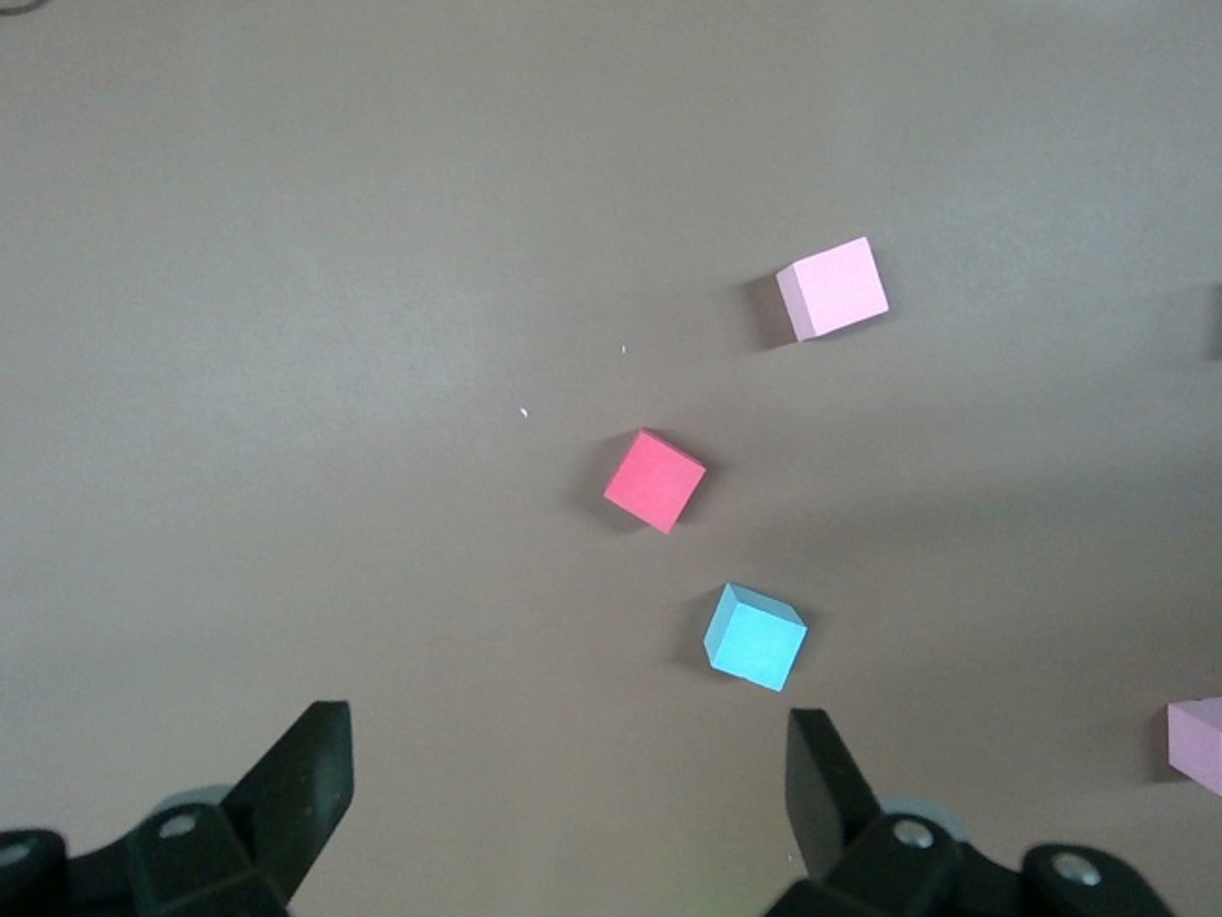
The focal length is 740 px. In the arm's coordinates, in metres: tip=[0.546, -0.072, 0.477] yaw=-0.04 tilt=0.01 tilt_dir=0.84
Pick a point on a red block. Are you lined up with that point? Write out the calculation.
Red block: pixel (655, 480)
Going straight down, the gripper lands at: (604, 492)
Gap right in the image ≈ 0.041 m
Gap up in the image ≈ 0.016 m
Image right, in the arm's axes = (cos(yaw), sin(yaw)) = (cos(-0.04), sin(-0.04)) = (0.999, -0.040)
Image up, in the arm's axes = (-sin(yaw), cos(yaw)) = (0.040, 0.999)
Move = gap right * image right + gap up * image up = 0.041 * (0.999, -0.040) + 0.016 * (0.040, 0.999) = (0.042, 0.014) m
Target = tip + move = (0.546, -0.072) + (0.042, 0.014) = (0.588, -0.058) m
Length of the move = sqrt(0.042^2 + 0.014^2) = 0.044 m
Lined up (within 0.02 m)? 0.044 >= 0.02, so no
